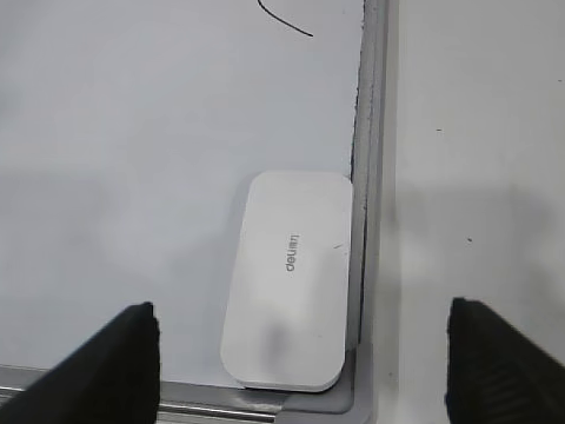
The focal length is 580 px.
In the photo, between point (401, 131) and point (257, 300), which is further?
point (401, 131)

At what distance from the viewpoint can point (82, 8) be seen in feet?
1.66

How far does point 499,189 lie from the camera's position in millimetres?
387

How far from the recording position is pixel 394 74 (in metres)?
0.46

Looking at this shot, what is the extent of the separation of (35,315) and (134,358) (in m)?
0.27

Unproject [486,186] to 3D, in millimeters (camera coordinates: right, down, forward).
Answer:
(139, -17, 388)

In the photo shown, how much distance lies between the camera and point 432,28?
48.5cm

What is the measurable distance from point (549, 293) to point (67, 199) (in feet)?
1.01

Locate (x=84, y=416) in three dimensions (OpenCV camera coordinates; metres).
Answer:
(-0.028, 0.029, 0.084)

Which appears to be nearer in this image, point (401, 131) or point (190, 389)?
point (190, 389)

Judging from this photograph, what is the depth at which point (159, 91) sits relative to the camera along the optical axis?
0.44 metres

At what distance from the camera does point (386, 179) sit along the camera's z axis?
0.40 metres

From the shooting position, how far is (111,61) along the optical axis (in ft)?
1.52

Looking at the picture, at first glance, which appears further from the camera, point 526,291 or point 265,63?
point 265,63

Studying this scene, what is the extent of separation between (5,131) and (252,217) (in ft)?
0.69

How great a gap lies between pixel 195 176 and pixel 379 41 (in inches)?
7.54

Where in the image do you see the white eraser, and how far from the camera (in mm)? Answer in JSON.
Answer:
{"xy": [288, 276], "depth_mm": 310}

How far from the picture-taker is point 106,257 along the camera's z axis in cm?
36.0
